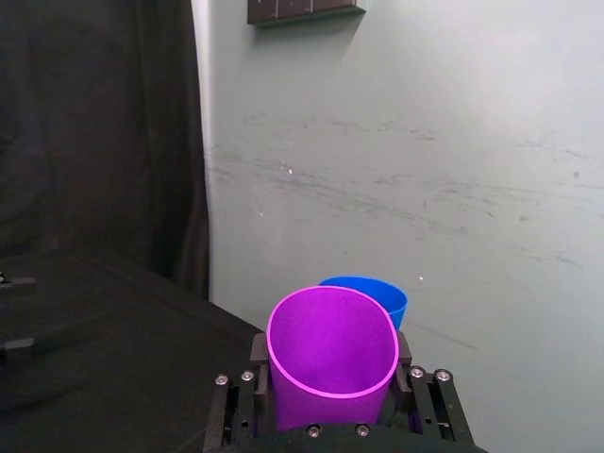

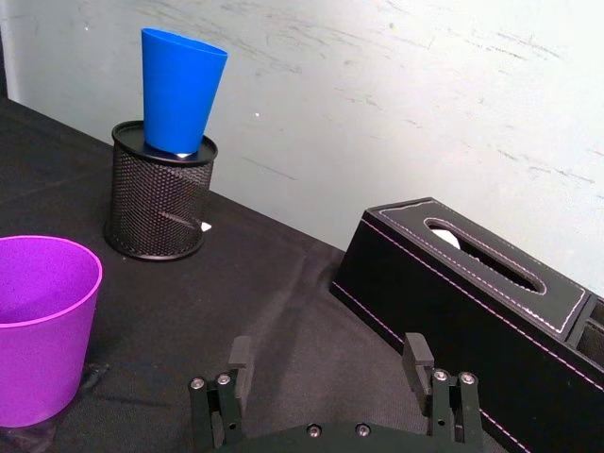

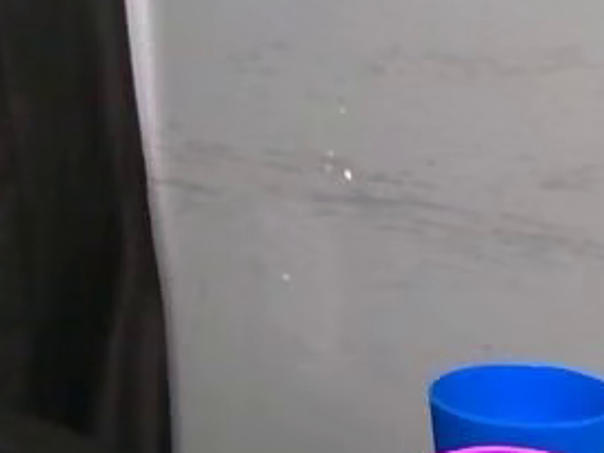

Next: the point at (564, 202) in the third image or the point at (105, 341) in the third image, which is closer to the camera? point at (564, 202) in the third image
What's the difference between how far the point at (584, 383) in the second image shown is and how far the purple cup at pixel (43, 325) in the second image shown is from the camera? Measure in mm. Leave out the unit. 80
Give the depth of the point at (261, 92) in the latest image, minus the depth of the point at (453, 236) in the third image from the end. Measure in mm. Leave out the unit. 314
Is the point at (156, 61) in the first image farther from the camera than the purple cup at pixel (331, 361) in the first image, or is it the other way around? point at (156, 61) in the first image
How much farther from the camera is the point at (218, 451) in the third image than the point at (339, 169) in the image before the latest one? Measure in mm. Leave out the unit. 365
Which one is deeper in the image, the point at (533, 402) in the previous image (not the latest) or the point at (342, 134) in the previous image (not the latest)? point at (342, 134) in the previous image (not the latest)
